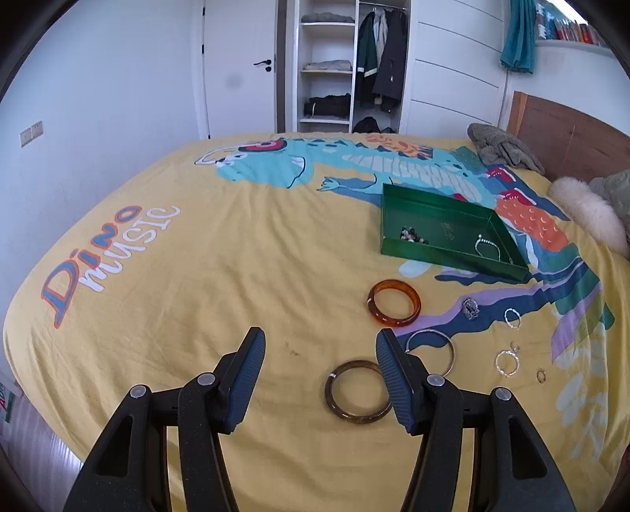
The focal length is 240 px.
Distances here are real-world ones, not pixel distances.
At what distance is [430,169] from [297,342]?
2.355ft

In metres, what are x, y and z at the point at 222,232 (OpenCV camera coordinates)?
(-0.180, -0.065, 0.418)

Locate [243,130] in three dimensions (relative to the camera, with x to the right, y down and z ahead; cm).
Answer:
(-70.2, -125.9, 188.9)

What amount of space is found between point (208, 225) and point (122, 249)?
7.89 inches

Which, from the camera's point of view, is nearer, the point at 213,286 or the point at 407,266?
the point at 213,286

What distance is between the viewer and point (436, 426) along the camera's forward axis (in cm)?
5.2

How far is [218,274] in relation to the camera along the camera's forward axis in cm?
34.2

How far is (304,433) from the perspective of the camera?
0.195 meters

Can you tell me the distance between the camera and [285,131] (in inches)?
71.71

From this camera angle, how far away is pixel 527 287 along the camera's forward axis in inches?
13.23

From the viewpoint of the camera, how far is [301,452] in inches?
7.13

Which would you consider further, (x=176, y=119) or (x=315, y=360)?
(x=176, y=119)

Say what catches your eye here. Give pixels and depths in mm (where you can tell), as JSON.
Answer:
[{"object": "green tray", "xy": [433, 252], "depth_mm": 359}, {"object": "dark brown bangle", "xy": [357, 391]}, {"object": "amber bangle", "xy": [394, 303]}, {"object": "yellow dinosaur bedspread", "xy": [244, 252], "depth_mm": 381}, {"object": "bead bracelet", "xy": [411, 234]}]

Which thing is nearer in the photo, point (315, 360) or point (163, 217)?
point (315, 360)

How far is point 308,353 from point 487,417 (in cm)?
22.7

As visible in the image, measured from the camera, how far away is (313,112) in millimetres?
1486

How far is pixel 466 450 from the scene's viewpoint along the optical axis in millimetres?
170

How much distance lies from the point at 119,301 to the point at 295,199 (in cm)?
39.4
